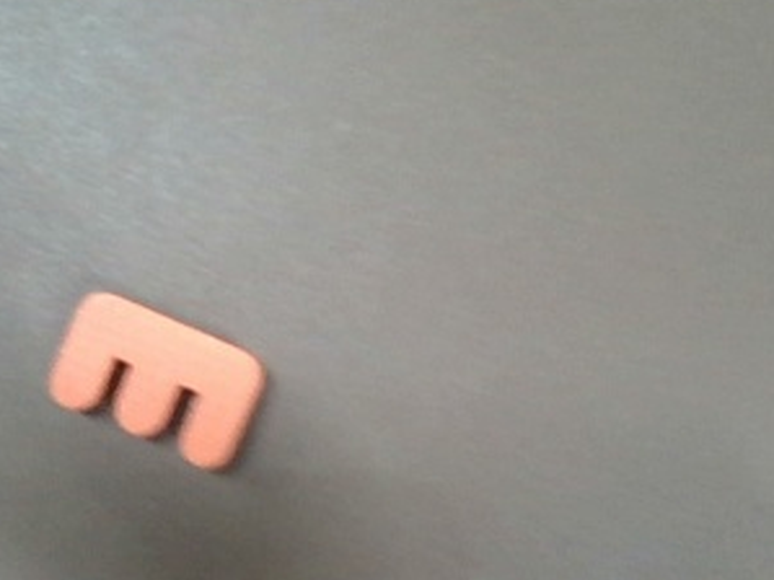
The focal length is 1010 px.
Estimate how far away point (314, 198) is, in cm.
16.8
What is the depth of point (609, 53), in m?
0.167
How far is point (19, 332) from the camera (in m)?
0.169
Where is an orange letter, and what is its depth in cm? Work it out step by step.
Pixel: (166, 358)
Endpoints: (66, 341), (249, 420)
Apparent size = √((249 - 66)² + (420 - 341)²) = 199 px
Physical size ≈ 3.2 cm
Distance = focal length · physical size / apparent size = 1010 · 3.2 / 199 = 16.2 cm
